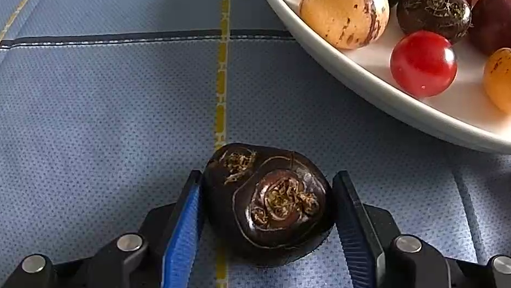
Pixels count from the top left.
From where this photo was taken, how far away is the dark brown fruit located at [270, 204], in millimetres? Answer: The dark brown fruit located at [270, 204] sits about 102 millimetres away.
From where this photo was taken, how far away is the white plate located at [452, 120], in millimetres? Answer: The white plate located at [452, 120] sits about 109 millimetres away.
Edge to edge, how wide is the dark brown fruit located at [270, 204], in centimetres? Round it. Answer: Roughly 4 centimetres.
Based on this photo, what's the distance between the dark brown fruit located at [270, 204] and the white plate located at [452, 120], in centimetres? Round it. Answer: They're about 7 centimetres apart.
